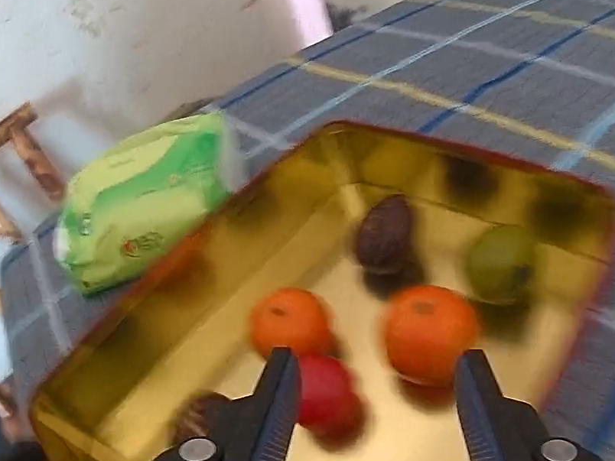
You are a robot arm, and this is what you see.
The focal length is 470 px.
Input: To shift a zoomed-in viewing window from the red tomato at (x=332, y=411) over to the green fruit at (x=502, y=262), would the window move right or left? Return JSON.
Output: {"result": "right"}
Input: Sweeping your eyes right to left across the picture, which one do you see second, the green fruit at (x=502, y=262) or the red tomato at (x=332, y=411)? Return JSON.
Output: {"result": "the red tomato"}
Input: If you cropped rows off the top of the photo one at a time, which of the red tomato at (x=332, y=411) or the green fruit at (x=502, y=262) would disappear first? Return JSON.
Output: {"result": "the green fruit"}
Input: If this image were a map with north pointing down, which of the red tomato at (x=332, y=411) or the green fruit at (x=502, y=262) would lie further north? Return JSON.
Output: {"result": "the red tomato"}
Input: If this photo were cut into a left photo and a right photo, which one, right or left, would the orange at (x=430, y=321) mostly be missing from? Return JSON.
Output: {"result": "left"}
